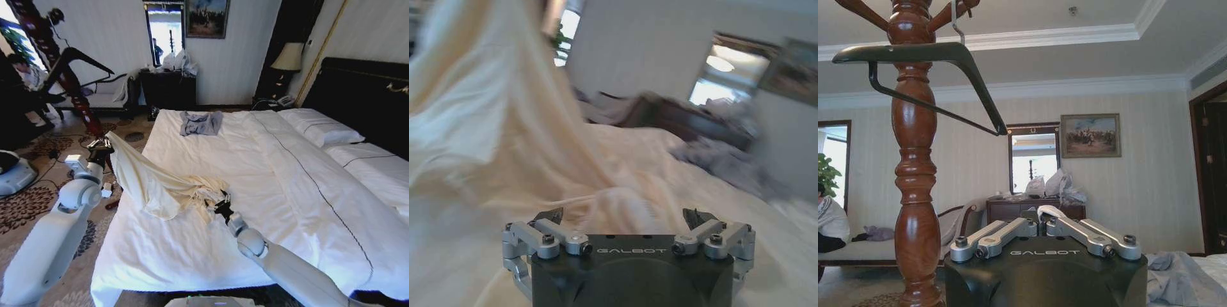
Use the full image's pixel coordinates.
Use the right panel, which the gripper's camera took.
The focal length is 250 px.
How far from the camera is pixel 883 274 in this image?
120.23 inches

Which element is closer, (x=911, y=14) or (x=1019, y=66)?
(x=911, y=14)

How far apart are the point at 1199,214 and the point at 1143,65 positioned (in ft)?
6.79

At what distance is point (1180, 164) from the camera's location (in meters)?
3.38

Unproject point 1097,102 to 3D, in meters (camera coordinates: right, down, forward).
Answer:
(1.037, -0.777, 3.539)

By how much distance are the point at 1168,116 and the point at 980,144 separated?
103.94 inches

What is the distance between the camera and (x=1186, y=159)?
3.38 metres

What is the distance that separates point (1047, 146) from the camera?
348.0 cm

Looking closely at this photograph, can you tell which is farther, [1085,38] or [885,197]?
[885,197]

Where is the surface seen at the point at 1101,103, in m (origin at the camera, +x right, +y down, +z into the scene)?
(1.098, -0.758, 3.533)

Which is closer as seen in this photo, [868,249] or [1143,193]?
[868,249]

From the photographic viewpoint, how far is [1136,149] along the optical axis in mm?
3437

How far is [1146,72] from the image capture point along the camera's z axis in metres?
3.39

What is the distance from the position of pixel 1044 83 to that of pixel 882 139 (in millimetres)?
2495

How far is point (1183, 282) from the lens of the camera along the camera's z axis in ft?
3.02

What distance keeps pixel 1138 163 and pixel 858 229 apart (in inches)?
157.41

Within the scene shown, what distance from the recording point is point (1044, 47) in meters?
2.68

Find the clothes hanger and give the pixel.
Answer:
(932, 71)

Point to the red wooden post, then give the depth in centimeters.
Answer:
[915,191], 46.0 centimeters
